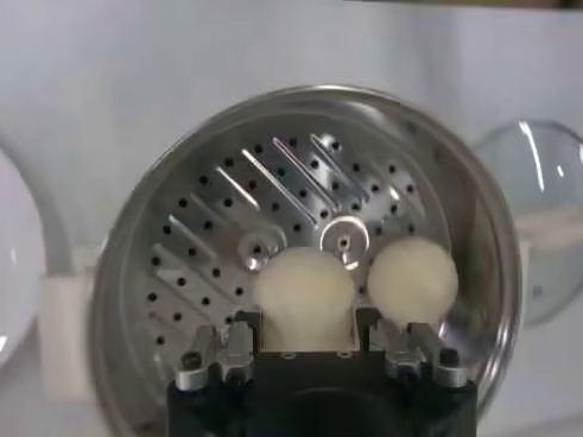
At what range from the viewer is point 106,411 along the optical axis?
0.233m

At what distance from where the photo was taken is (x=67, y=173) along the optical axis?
0.397 m

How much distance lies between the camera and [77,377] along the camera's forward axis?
23.6cm

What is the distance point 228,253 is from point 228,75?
22.1 centimetres

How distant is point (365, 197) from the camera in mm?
325

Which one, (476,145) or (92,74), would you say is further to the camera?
(476,145)

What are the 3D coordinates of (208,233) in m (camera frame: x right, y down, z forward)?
(-0.063, 0.011, 0.298)

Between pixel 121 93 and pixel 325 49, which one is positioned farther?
pixel 325 49

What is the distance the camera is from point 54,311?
0.760ft

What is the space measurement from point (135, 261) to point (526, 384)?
595mm

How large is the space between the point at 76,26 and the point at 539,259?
0.640 metres

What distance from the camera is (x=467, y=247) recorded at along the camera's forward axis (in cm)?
32.2

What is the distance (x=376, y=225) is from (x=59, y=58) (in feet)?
1.134

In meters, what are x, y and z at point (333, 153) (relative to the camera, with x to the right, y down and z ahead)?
(0.033, -0.051, 0.313)

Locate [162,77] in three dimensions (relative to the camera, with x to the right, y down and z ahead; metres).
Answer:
(-0.136, -0.147, 0.410)

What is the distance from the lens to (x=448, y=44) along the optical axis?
0.488 metres

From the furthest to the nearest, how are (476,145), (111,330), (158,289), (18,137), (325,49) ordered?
1. (476,145)
2. (325,49)
3. (18,137)
4. (158,289)
5. (111,330)

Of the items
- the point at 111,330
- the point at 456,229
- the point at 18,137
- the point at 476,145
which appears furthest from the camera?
the point at 476,145

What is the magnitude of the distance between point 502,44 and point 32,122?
0.559 metres

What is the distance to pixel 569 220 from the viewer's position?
1.601 feet

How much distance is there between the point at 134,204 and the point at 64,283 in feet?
0.202

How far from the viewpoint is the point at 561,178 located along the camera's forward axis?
55.3 cm
